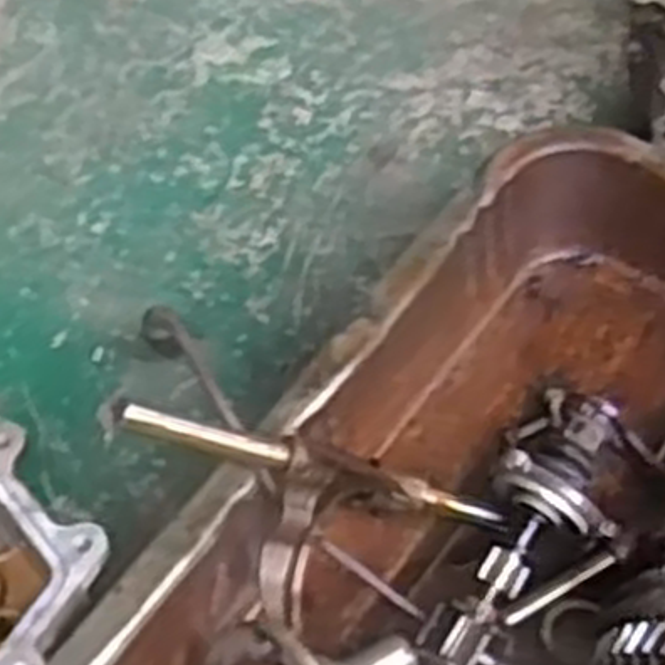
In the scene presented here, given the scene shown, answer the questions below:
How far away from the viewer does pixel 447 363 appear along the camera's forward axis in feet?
2.744

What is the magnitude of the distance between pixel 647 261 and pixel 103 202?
393 mm

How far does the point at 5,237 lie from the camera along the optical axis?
947mm

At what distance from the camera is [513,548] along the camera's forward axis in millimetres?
719

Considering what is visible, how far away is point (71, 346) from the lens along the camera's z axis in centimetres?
89.1

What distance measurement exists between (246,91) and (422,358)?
12.10 inches

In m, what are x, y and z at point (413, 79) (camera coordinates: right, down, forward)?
(0.064, -0.196, 1.021)

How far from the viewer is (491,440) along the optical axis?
0.819m

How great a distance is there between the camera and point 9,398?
0.873 meters

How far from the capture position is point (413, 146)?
3.190 feet

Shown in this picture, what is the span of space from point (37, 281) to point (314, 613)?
32.3cm

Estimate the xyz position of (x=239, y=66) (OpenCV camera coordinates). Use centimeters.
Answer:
(-7.1, -20.6, 103.3)

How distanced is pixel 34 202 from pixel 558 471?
1.457 ft

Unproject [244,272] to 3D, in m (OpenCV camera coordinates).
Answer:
(-0.060, -0.041, 0.919)

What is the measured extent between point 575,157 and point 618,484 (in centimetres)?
21.2

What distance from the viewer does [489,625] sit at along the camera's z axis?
0.704 m

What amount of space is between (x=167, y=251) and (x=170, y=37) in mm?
217

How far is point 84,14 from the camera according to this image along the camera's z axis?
1.079m
